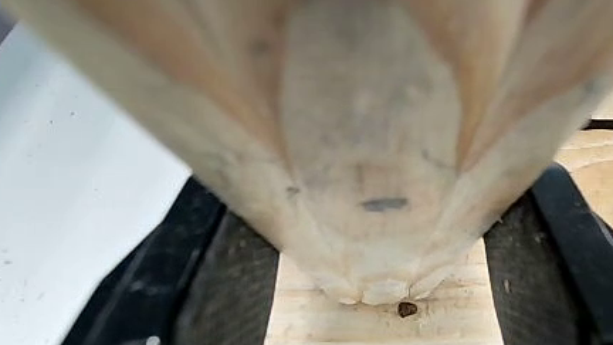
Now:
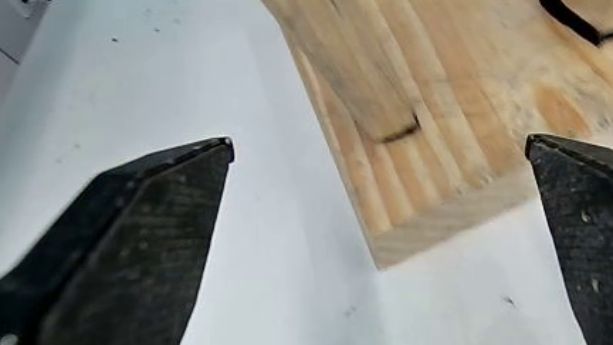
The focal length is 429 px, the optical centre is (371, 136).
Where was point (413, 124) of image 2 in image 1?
moved
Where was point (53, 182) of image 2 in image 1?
[36, 140]
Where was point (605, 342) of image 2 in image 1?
on the gripper
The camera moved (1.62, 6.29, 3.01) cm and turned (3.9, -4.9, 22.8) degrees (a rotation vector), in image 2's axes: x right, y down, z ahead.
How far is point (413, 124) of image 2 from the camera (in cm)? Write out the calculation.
Same point in image 1: it moved, so can't triangulate
Estimated depth ≈ 15.8 cm
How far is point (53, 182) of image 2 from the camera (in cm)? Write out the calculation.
Same point in image 1: (36, 140)
Lens distortion: small
With the camera's turn undone = (36, 140) rotated by (-3.9, 4.9, -22.8) degrees = (118, 284)
Parallax in y = 284 − 182 = 102 px
Pixels from centre = 284 − 136 = 148 px
Depth = (focal length × move down − pixels from centre × move ahead) ÷ parallax = (429 × 6.29 − 148 × 3.01) ÷ 102 = (2698.41 − 445.48) ÷ 102 = 2252.93 ÷ 102 = 22.1 cm
